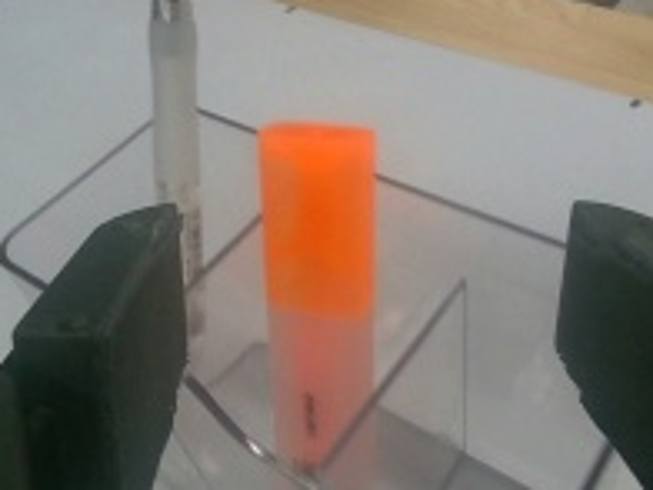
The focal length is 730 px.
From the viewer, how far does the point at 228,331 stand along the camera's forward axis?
0.189 meters

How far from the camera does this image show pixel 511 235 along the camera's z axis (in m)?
0.142

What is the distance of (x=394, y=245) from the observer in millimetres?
166

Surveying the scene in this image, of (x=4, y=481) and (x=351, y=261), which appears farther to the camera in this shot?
(x=351, y=261)

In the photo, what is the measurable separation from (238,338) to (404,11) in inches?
12.27

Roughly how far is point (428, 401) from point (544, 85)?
0.220 metres

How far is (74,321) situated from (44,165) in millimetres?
304

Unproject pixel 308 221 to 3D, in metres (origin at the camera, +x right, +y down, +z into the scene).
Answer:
(-0.004, -0.005, 0.151)

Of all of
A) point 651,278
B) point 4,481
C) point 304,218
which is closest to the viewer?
point 4,481

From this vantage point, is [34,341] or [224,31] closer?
[34,341]

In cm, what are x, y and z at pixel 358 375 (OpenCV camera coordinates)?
(0.7, 2.9, 16.3)

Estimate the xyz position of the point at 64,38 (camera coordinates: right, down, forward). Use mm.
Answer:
(-157, -124, 436)

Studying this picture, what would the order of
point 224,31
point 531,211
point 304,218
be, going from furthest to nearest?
point 224,31 → point 531,211 → point 304,218

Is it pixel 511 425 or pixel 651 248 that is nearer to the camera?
pixel 651 248

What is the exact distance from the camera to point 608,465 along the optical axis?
12.2 centimetres

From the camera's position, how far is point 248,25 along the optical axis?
0.416 m

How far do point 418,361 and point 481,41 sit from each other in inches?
11.82

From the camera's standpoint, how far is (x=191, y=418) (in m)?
0.144

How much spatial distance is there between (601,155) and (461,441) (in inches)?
6.01

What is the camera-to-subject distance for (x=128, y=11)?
44.9 centimetres

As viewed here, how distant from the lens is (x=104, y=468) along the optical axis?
0.244 feet

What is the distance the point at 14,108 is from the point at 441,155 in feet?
0.764

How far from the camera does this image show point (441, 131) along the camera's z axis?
0.328m
